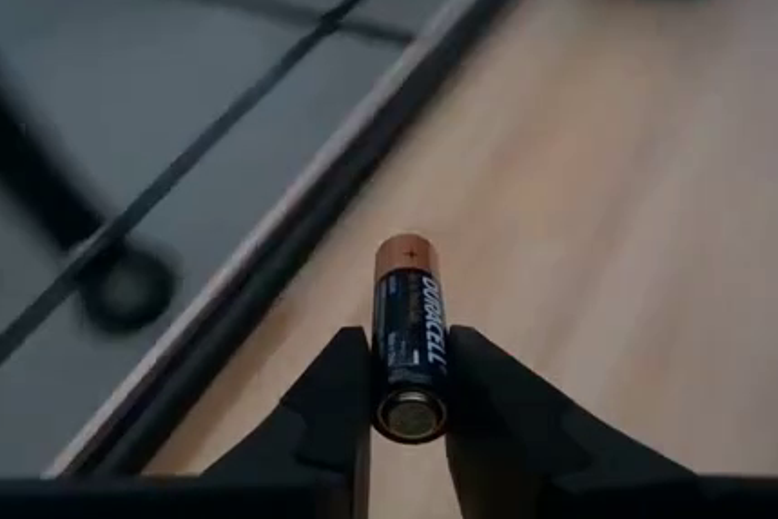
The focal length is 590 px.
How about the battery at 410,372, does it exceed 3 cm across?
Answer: No
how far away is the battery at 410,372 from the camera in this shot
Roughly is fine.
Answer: 0.09 m
